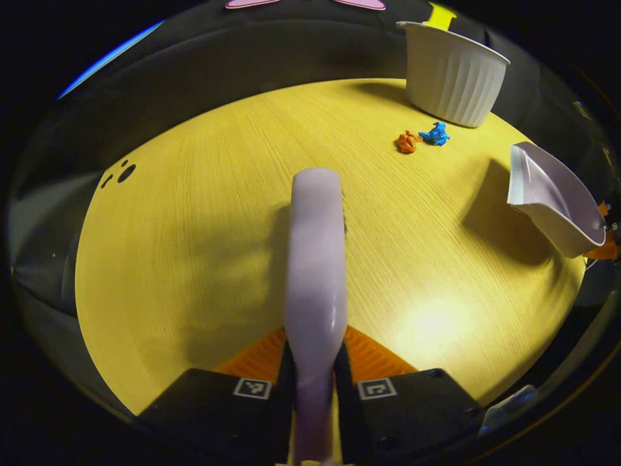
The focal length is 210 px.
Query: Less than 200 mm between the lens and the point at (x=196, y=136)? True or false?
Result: false
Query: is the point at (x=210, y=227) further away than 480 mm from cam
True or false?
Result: false
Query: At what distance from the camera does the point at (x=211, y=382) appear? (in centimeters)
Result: That's 5.8 cm.
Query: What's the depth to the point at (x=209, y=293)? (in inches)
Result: That's 6.6 in.
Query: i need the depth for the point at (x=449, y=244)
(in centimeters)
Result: Maybe 17.0 cm.
